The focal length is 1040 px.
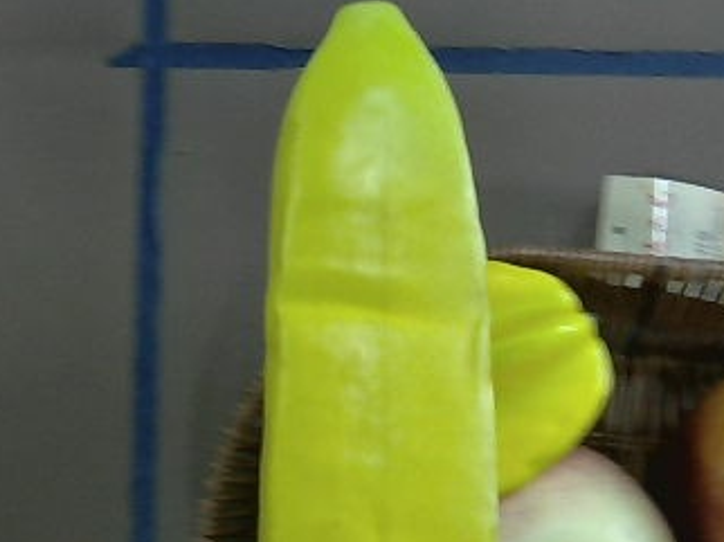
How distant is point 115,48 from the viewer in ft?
1.30

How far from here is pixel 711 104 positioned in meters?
0.40

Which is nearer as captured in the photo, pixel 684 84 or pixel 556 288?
pixel 556 288

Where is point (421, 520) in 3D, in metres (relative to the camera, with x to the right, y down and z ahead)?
(0.007, 0.032, 0.133)

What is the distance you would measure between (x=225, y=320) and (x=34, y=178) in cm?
9.3

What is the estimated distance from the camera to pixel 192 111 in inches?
15.68

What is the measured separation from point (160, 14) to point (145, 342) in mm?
128

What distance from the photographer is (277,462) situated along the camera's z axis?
0.445 feet

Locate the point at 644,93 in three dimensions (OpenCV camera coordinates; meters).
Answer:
(0.106, -0.067, 0.401)

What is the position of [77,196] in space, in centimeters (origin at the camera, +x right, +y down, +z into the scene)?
(-11.1, -2.9, 39.8)

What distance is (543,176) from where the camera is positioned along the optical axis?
400 millimetres

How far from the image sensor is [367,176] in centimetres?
13.9

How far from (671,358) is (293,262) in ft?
0.92

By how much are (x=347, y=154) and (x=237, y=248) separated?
0.864 feet

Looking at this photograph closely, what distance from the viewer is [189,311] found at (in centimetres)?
39.9

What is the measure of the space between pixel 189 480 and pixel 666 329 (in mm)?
185

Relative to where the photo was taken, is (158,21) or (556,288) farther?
(158,21)

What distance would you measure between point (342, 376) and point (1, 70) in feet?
1.02

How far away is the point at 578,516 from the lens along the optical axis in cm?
32.4

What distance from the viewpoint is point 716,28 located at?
40.1cm
